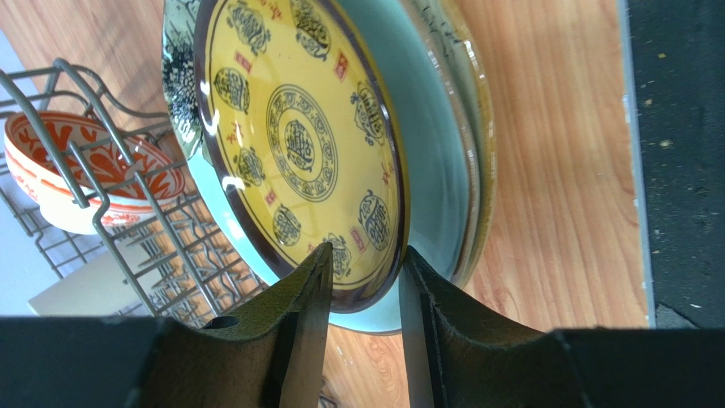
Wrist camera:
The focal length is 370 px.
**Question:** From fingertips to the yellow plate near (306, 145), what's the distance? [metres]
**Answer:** It's 0.067 m.

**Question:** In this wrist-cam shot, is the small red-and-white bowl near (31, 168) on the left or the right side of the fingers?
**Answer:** It's left for the small red-and-white bowl near (31, 168).

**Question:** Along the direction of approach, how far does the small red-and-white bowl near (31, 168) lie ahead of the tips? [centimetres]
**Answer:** Something like 8.0 cm.

